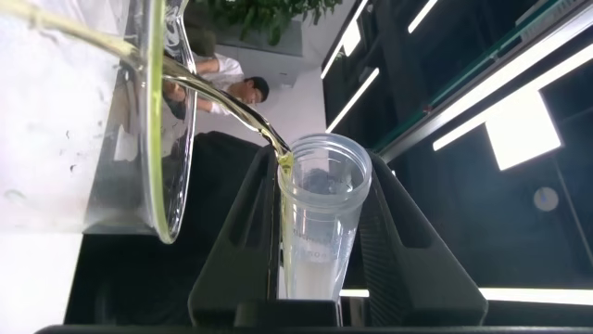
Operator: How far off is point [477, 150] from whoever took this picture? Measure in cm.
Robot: Point [477, 150] is at a depth of 350.8 cm.
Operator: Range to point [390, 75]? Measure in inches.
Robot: Point [390, 75] has a depth from the camera of 175.6 in.
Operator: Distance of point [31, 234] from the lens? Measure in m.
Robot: The distance from the camera to point [31, 234] is 0.194 m.
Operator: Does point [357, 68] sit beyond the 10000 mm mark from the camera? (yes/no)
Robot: No
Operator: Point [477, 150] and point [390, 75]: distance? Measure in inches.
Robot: The distance of point [477, 150] from point [390, 75] is about 66.0 in.
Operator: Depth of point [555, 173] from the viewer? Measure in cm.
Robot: In this image, the depth of point [555, 173] is roughly 278.3 cm.
